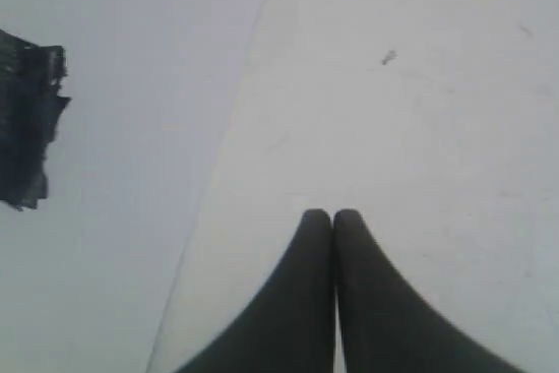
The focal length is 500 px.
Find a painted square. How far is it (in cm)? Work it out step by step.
Position in the image: (25, 128)
Endpoints: (35, 44), (35, 208)
Apparent size = 208 − 44 = 164 px
Real size ≈ 8.1 cm
Depth = focal length × real size ÷ apparent size = 500 × 8.1 ÷ 164 = 24.7 cm
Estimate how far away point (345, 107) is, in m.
0.227
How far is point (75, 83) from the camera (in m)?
0.239
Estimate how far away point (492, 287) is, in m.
0.234
